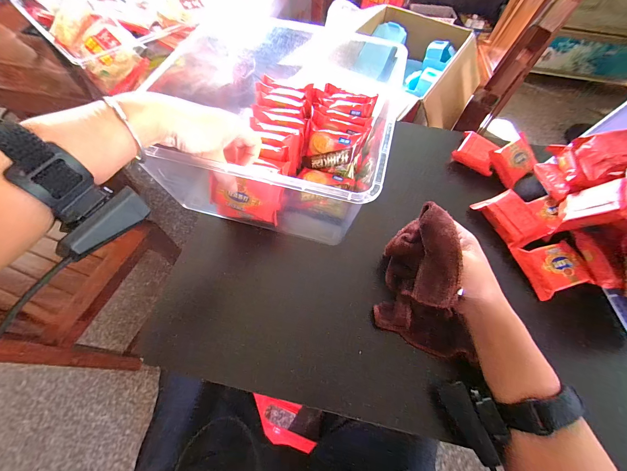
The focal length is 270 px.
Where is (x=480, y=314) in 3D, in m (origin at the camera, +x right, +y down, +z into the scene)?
(0.171, 0.081, 0.274)

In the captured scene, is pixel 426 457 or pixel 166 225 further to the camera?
pixel 166 225

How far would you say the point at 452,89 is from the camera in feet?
2.44

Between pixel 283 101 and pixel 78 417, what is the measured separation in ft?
3.94

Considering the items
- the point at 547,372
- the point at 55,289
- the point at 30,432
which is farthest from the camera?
the point at 30,432

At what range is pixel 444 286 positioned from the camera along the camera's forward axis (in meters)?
0.28

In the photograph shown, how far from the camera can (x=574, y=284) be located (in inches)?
13.95

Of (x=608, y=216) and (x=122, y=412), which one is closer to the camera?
(x=608, y=216)

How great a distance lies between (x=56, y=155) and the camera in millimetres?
183

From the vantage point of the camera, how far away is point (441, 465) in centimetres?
87.6

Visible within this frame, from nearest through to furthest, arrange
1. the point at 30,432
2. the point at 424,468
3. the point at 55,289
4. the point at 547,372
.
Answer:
the point at 547,372
the point at 424,468
the point at 55,289
the point at 30,432

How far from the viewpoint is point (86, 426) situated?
88.5 cm

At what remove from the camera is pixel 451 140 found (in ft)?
1.72

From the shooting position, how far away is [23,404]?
2.974 feet

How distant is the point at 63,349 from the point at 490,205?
0.97 m

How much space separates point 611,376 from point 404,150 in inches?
18.77

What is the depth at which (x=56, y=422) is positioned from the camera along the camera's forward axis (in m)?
0.89

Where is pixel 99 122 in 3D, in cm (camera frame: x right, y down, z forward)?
(-16.4, -8.6, 20.4)

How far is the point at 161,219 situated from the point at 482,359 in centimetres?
83.6

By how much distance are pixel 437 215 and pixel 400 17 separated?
0.97 m

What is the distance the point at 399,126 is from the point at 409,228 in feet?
1.07

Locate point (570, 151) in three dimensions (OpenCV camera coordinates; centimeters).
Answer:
(38.9, -12.7, 40.3)
